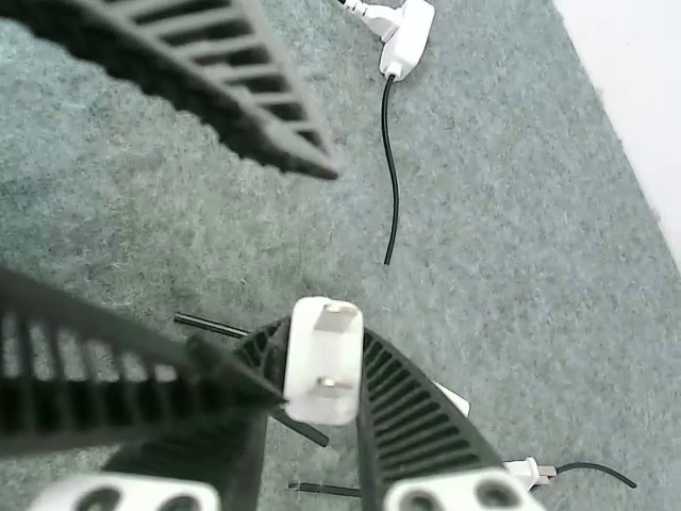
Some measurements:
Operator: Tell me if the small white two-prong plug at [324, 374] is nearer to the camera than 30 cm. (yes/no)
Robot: Yes.
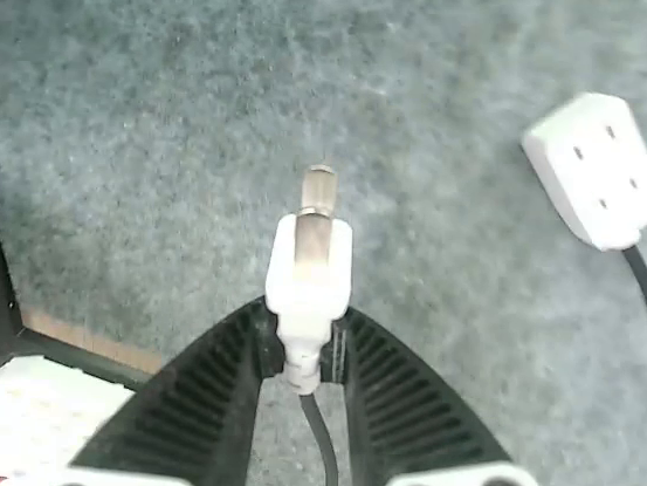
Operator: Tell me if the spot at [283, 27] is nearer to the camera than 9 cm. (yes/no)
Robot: No.
